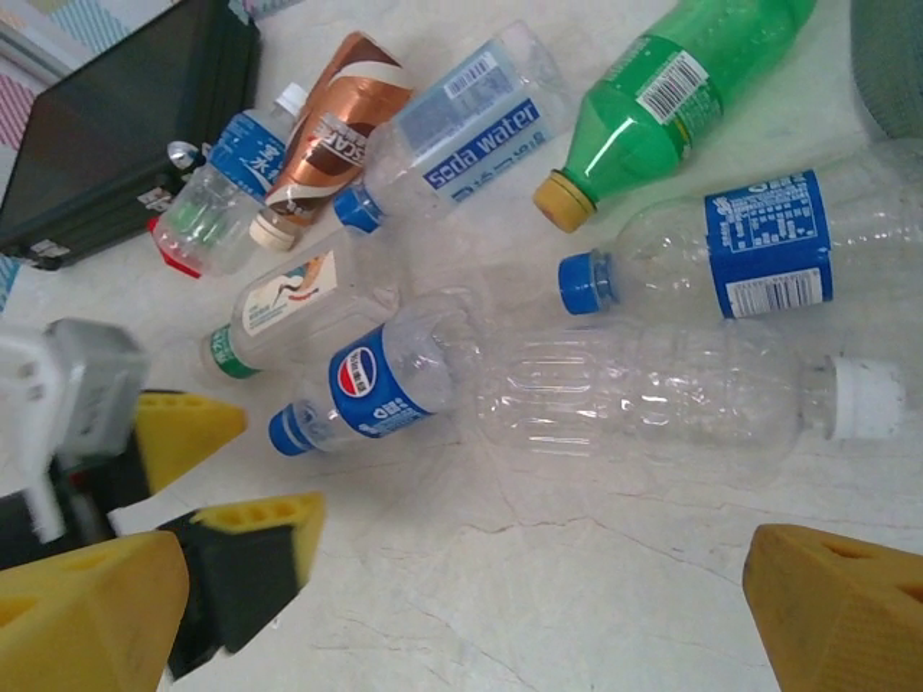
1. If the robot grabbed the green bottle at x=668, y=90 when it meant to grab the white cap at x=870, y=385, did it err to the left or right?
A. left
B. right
A
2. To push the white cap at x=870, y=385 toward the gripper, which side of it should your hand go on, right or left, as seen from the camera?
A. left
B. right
B
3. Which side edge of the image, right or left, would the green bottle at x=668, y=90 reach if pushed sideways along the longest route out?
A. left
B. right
A
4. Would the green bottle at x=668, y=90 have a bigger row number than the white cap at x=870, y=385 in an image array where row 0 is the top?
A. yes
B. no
B
